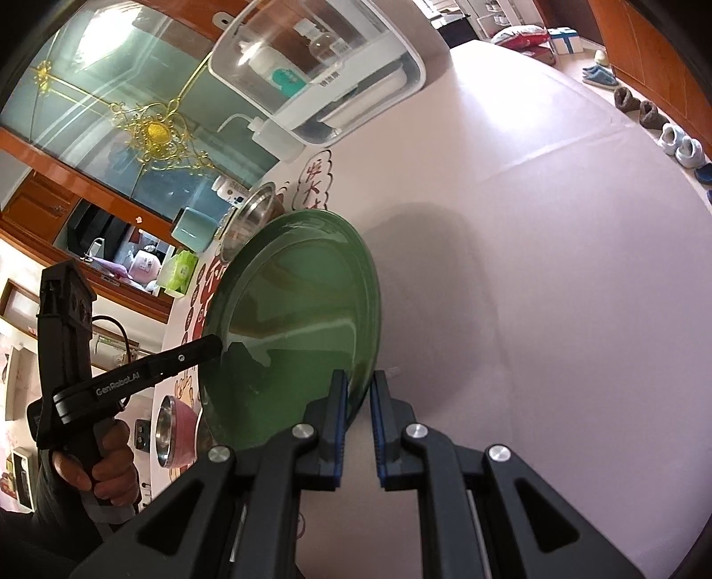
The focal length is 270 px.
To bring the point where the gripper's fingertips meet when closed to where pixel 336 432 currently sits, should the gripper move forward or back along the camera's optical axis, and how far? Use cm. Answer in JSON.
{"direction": "back", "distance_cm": 5.1}

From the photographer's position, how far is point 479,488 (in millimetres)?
61

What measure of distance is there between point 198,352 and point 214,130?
63.8 cm

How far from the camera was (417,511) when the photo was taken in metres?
0.139

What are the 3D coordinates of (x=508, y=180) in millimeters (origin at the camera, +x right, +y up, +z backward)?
(125, 105, -182)

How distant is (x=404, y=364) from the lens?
7.49 inches

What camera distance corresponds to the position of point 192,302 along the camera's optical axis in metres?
0.624

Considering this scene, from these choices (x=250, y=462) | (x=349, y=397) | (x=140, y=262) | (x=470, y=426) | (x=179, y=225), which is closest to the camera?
(x=250, y=462)

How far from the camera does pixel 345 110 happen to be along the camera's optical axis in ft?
1.141

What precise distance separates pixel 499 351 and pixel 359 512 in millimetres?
154

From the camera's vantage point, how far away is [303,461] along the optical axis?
0.069 m

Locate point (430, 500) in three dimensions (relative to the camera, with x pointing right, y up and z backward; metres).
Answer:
(0.017, -0.045, -0.050)

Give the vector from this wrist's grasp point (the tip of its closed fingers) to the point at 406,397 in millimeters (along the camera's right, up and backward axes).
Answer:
(33, -26, -50)

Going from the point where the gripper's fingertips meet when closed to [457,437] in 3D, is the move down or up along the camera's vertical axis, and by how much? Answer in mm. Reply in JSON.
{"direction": "down", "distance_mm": 44}

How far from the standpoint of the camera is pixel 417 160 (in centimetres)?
26.1

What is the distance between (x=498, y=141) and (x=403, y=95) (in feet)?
0.737

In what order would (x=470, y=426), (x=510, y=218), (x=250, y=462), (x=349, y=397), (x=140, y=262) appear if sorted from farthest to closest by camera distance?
(x=140, y=262) > (x=510, y=218) > (x=470, y=426) > (x=349, y=397) > (x=250, y=462)

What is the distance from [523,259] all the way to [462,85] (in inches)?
11.62

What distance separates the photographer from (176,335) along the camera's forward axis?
2.075 ft

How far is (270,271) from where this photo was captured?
193 mm

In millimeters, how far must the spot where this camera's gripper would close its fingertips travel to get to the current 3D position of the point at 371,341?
27

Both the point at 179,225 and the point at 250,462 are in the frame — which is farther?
the point at 179,225

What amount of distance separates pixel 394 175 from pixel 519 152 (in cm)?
14.1

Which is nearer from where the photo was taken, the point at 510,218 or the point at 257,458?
the point at 257,458

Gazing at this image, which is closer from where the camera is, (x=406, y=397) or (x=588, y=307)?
(x=588, y=307)

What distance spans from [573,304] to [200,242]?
84.6 centimetres

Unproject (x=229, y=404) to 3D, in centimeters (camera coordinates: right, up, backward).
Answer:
(-9.6, -7.3, -18.0)
